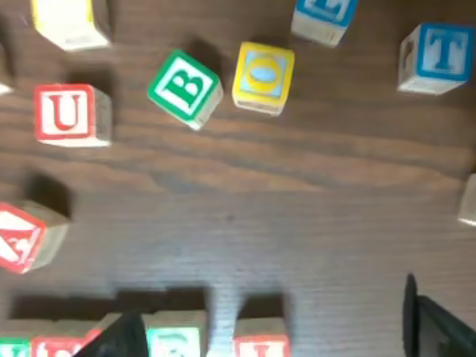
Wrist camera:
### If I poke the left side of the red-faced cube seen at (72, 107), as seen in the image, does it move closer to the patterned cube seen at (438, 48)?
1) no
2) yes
2

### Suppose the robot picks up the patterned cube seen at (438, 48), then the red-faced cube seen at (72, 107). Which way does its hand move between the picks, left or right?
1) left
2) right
1

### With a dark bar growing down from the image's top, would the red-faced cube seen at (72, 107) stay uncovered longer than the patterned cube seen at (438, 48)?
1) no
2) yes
2

